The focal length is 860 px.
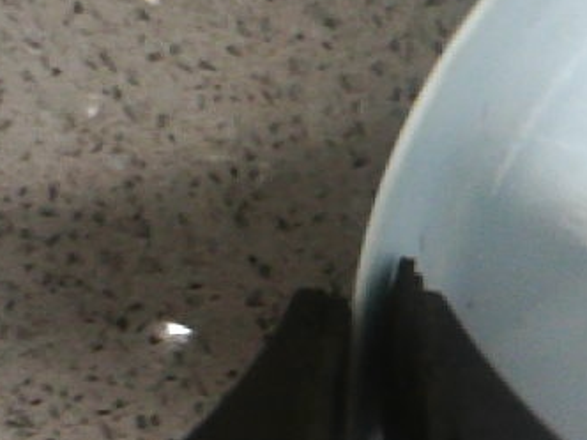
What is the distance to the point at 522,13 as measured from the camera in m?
0.123

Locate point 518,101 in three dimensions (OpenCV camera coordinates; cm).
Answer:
(3.4, -1.8, 12.7)

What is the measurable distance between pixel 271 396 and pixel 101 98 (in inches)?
2.41

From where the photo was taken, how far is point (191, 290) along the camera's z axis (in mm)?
135

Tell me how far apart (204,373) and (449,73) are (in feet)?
0.194

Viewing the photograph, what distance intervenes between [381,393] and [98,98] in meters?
0.061

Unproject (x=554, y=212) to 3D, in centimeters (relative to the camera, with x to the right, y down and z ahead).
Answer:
(4.0, -0.1, 13.0)

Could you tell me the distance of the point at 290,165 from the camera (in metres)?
0.129

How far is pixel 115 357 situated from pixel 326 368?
52 mm

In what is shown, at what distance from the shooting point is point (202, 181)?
13.2cm

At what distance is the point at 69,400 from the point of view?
14.2 centimetres

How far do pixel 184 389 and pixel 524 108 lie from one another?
0.067 meters

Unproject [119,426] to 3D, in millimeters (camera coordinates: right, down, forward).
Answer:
(-27, 32, 141)

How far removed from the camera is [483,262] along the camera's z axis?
0.438 feet

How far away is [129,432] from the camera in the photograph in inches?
5.54

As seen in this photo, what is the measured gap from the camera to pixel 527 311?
0.134 meters

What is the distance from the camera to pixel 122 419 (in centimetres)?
14.1
